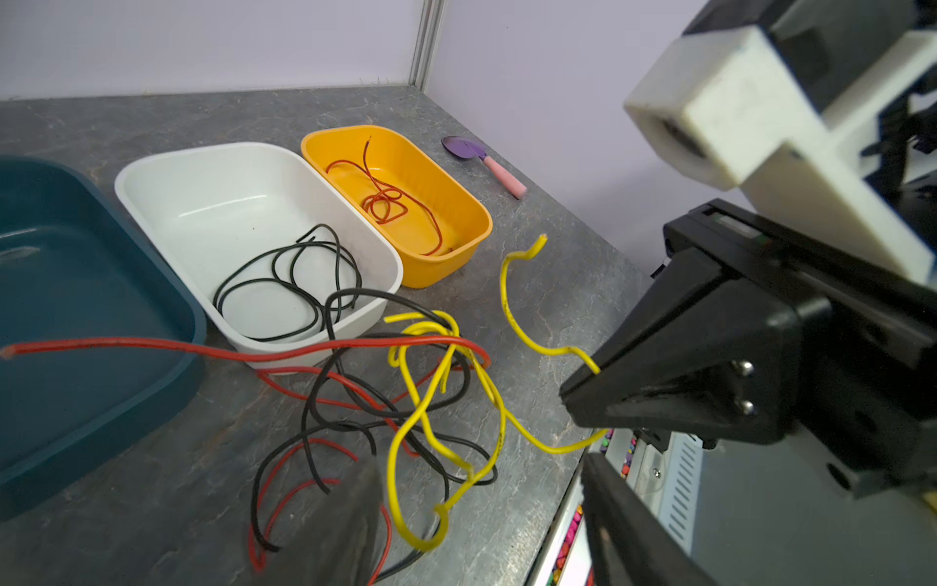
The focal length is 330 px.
> Tell the distance of the fingers tips to the white tub located at (226, 202). In mm, please.
424 mm
